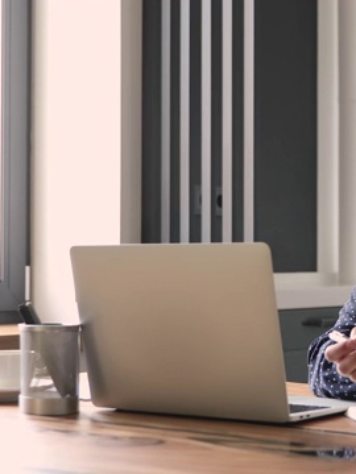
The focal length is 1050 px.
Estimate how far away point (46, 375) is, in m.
1.528
